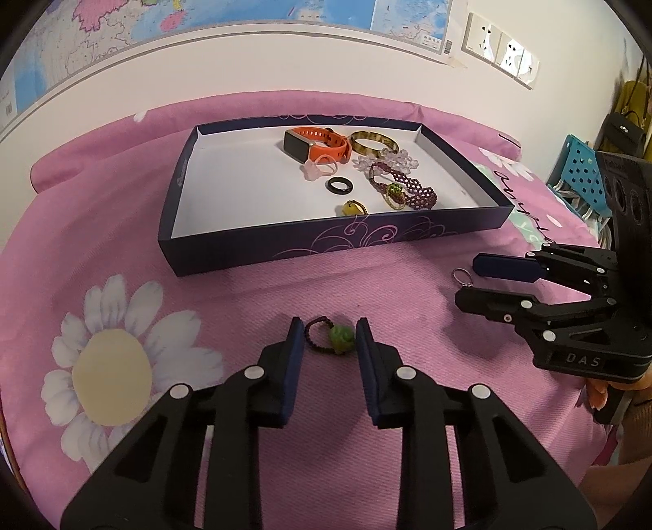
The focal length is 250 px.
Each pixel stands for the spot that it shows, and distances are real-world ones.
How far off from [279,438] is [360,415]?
0.131ft

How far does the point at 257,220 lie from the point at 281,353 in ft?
0.357

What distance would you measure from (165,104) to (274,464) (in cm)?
41.5

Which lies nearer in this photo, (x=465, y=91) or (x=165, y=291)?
(x=165, y=291)

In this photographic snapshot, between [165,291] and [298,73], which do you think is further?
[298,73]

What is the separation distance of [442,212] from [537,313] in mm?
97

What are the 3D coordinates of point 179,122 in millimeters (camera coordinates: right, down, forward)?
(-205, -193, 259)

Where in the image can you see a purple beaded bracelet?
[407,189]

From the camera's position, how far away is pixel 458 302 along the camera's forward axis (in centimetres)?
14.3

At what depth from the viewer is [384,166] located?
0.727 ft

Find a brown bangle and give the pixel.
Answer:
(373,142)

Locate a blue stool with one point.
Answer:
(580, 179)

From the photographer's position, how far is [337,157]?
230 mm

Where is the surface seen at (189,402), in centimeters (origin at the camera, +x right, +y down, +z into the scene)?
(-4.4, 4.4, 6.1)

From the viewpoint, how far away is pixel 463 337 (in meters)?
0.136

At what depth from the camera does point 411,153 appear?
0.287 metres

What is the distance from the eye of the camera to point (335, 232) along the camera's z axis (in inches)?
5.91

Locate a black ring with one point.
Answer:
(340,186)

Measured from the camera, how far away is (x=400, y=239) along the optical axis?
0.178 m

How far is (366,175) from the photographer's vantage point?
0.232 meters

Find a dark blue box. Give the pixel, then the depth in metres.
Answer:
(253, 248), 0.139 metres

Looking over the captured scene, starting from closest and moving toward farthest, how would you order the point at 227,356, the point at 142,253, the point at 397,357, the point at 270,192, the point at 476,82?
the point at 397,357
the point at 227,356
the point at 142,253
the point at 270,192
the point at 476,82

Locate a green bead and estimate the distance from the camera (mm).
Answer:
(331, 336), 124 mm
